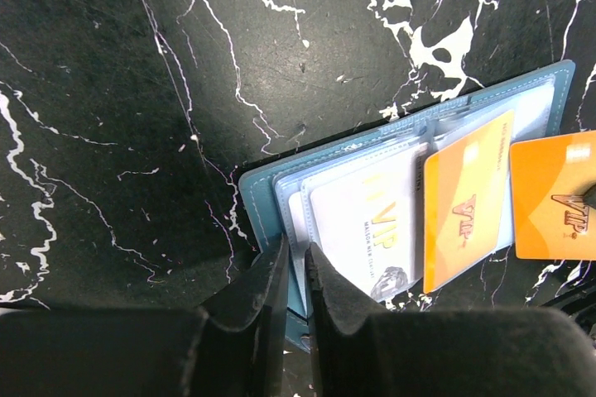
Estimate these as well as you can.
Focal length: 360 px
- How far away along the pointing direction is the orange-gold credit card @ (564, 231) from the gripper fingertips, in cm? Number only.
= 2.5
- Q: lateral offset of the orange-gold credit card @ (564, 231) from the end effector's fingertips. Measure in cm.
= right: 14.1
